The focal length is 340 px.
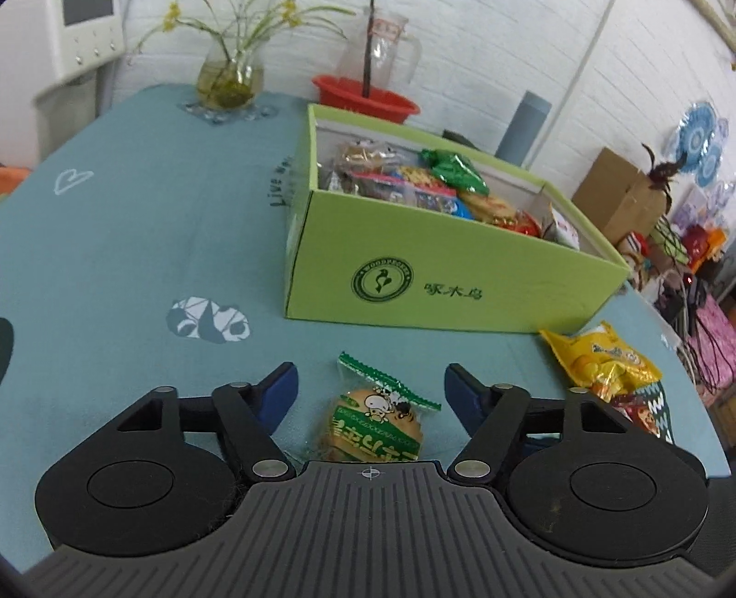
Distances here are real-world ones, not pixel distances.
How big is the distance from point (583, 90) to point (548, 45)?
16.1cm

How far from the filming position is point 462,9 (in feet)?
1.607

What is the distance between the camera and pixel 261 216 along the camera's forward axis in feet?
0.899

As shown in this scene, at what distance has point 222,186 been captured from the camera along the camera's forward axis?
289 mm

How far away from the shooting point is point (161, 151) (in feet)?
0.984

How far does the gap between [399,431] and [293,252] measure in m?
0.107

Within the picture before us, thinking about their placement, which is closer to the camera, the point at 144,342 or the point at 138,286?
the point at 144,342

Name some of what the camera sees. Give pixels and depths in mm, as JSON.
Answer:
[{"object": "yellow packet", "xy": [603, 364], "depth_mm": 227}, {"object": "teal tabletop", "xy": [138, 239], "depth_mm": 208}, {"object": "green-wrapped biscuit", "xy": [375, 426], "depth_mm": 154}]

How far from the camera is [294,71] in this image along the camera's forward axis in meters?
0.543

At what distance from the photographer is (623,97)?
64.2cm

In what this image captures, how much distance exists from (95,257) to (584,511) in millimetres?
279

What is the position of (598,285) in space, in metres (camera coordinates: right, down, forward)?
(0.188, -0.002, 0.246)

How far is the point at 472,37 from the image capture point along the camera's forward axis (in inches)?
21.03

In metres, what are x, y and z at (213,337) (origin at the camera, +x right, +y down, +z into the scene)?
(-0.093, 0.029, 0.180)

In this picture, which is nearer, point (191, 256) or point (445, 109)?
point (191, 256)

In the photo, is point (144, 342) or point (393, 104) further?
point (393, 104)

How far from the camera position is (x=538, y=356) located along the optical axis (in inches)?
10.38

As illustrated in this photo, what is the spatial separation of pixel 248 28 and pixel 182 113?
0.168 meters
